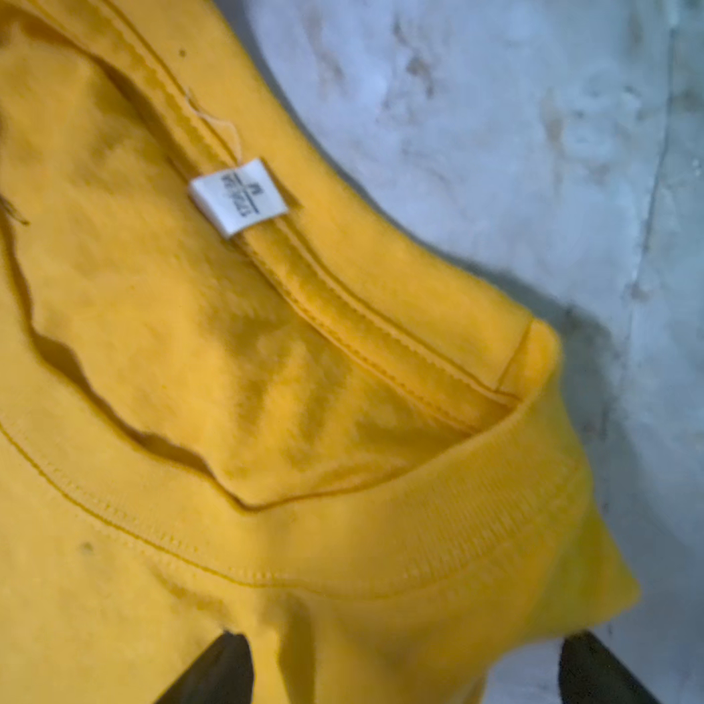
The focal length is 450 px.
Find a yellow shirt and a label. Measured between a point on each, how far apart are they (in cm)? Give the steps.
Yellow shirt: pixel (130, 433), depth ≈ 11.3 cm
Label: pixel (237, 196), depth ≈ 10.0 cm
Gap across the image ≈ 5.9 cm
Depth gap = 11.3 − 10.0 = 1.3 cm
Straight-line distance = √(gap across the image² + depth gap²) = √(5.9² + 1.3²) = 6.0 cm
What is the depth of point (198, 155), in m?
0.10
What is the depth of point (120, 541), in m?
0.12
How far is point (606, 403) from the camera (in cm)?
10.4
